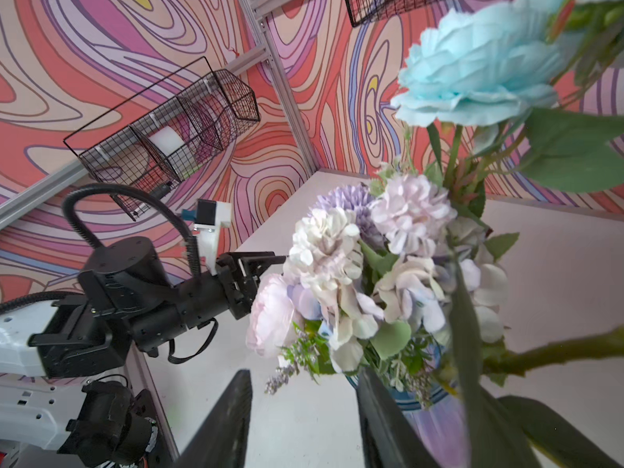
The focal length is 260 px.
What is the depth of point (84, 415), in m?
0.374
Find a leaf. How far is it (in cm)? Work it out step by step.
Position in the image: (391, 337)
Endpoints: (374, 348), (410, 326)
Apparent size = √((410 - 374)² + (348 - 326)²) = 42 px
Actual size ≈ 2.3 cm
Depth = focal length × actual size / apparent size = 260 × 2.3 / 42 = 14.2 cm
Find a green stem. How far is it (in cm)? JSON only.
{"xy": [451, 159], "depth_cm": 16.1}
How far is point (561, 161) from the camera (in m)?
0.135
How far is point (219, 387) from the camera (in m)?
0.493
